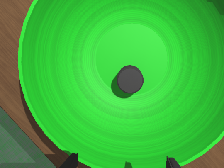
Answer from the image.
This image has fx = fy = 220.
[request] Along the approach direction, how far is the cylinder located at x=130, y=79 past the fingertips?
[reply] approximately 10.2 centimeters
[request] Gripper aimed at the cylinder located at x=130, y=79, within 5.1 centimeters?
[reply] yes
